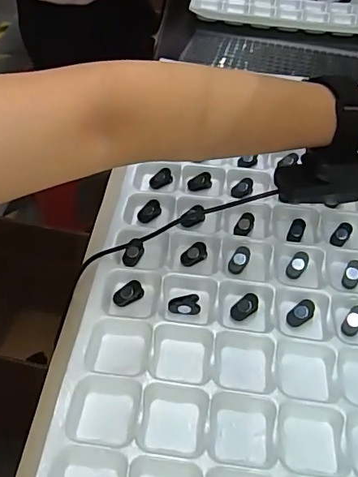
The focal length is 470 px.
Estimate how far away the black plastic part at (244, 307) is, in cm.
34.4
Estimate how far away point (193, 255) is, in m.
0.371
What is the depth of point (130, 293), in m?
0.343
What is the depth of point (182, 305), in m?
0.335
